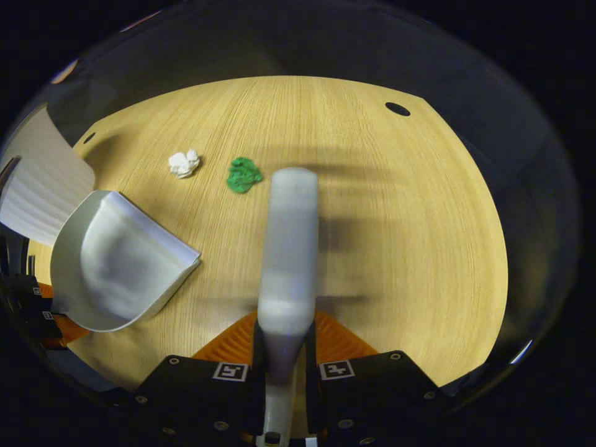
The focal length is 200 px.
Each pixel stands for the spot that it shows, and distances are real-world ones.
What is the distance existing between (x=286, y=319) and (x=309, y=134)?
0.825ft

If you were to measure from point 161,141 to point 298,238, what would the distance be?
0.304m

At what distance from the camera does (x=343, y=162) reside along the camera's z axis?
0.235 meters

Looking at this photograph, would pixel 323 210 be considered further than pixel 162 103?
No

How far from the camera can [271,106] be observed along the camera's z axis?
286 millimetres

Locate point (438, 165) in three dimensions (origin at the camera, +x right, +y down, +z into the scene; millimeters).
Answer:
(219, -106, 249)

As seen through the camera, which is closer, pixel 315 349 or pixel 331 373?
pixel 331 373

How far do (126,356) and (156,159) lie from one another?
0.312m

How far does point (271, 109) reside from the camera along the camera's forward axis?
0.282 meters

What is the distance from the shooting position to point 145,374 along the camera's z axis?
0.385ft

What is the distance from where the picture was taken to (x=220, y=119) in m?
0.271

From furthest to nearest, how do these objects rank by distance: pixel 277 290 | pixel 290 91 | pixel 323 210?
pixel 290 91 → pixel 323 210 → pixel 277 290

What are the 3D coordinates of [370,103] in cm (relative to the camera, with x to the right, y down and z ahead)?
(14.3, -25.8, 30.8)

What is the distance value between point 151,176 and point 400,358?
33.0cm

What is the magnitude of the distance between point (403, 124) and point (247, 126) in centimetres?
26.3

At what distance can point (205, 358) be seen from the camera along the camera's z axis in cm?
6.8

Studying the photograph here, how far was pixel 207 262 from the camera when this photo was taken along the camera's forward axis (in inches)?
7.06

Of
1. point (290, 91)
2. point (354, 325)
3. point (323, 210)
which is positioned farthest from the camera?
point (290, 91)

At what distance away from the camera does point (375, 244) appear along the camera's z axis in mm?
193

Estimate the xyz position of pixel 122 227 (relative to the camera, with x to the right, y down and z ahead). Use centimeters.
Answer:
(-22.2, -0.1, 19.0)

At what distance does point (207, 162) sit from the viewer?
0.758 ft

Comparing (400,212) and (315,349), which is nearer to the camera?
(315,349)

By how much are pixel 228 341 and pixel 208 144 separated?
10.50 inches
